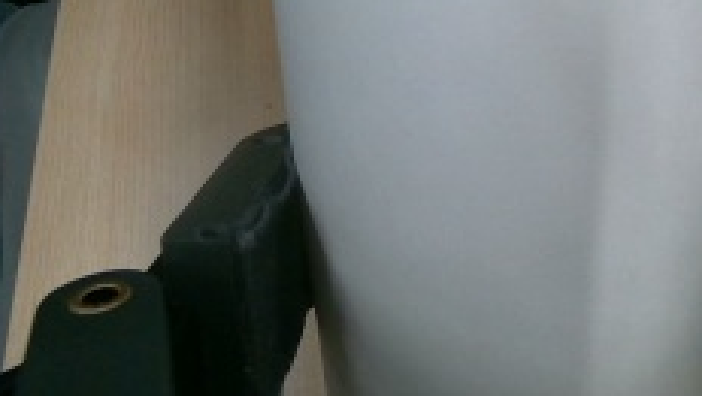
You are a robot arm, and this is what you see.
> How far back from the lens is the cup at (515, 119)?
6.2 centimetres
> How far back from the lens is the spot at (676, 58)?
6.0 centimetres
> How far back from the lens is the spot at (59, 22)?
25.1 centimetres
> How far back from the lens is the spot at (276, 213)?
7.7 centimetres
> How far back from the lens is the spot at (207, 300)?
7.2 centimetres
